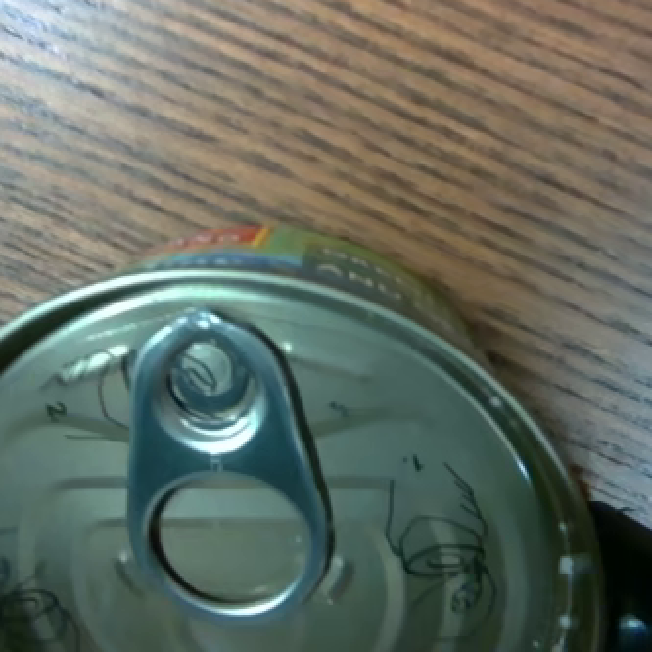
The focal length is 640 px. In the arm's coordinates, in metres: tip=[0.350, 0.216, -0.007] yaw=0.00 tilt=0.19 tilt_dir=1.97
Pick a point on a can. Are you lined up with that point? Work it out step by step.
Can: at (232, 465)
Going straight down, the gripper lands at: (278, 530)
Error right in the image ≈ -0.004 m
Error up in the image ≈ 0.020 m
Image right, in the arm's axes = (cos(yaw), sin(yaw)) = (cos(0.00), sin(0.00)) = (1.000, 0.000)
Image up, in the arm's axes = (-sin(yaw), cos(yaw)) = (0.000, 1.000)
Move = error right · image right + error up · image up = -0.004 · (1.000, 0.000) + 0.020 · (0.000, 1.000) = (-0.004, 0.020) m
Target = tip + move = (0.350, 0.216) + (-0.004, 0.020) = (0.346, 0.236) m
Length of the move = √((-0.004)² + 0.020²) = 0.02040 m
Lined up (within 0.02 m)? 0.02040 ≥ 0.02, so no
